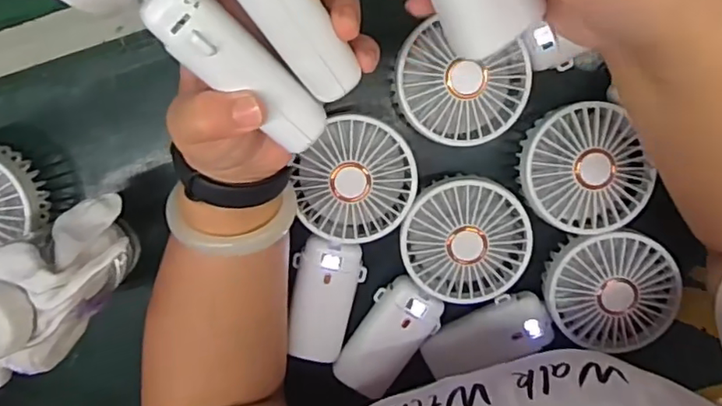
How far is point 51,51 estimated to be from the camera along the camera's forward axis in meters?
0.418

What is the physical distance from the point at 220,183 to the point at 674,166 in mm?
252

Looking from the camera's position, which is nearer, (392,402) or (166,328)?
(392,402)

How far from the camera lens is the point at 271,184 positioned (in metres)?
0.336

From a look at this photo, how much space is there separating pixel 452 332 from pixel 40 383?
0.320 meters

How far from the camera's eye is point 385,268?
0.427m

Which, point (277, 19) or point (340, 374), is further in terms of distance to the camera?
point (340, 374)

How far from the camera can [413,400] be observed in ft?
1.076

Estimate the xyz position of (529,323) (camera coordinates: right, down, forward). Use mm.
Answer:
(121, 86, 423)

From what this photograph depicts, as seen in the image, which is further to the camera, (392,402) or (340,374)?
(340,374)

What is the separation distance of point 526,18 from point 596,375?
185mm

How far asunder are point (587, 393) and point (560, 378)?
0.017 m

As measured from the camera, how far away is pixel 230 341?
14.18 inches

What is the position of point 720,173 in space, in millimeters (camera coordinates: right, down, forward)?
(188, -15, 307)

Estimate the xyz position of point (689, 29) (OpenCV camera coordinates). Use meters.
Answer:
(0.130, -0.069, 0.230)

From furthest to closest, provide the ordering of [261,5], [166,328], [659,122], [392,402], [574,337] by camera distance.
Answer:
[574,337] → [166,328] → [392,402] → [659,122] → [261,5]

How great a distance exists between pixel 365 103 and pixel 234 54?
26.6cm

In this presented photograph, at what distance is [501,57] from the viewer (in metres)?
0.401

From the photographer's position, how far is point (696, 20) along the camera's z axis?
0.230 meters

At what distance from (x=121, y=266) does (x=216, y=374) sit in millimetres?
117

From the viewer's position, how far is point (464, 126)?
1.268 feet

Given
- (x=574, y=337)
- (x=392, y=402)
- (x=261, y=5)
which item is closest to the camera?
(x=261, y=5)

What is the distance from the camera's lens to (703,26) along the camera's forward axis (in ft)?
0.762
